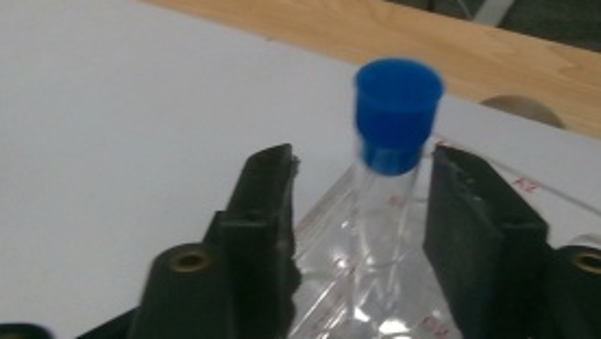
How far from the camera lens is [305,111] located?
9.86 inches

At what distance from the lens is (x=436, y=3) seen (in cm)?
137.4

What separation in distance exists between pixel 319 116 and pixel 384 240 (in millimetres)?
159

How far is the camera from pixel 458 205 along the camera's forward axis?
85mm

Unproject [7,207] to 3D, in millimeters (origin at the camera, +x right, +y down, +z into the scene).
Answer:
(-139, 18, 229)

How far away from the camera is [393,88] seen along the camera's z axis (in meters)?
0.085

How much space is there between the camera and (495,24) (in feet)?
4.056

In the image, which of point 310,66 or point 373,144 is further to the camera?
point 310,66

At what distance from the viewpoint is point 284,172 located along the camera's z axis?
0.090 metres

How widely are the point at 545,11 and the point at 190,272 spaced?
4.895 feet

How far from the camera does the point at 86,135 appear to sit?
10.03 inches

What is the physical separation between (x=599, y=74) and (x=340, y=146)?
17.1 cm

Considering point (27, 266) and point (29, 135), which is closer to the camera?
point (27, 266)

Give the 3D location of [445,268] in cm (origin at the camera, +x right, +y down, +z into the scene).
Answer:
(2.8, 1.9, 9.1)

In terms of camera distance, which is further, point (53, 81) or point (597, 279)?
point (53, 81)

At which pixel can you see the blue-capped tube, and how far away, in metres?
[395, 118], 0.083 metres

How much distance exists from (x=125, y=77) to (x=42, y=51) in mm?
71

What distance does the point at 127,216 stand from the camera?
0.717 ft
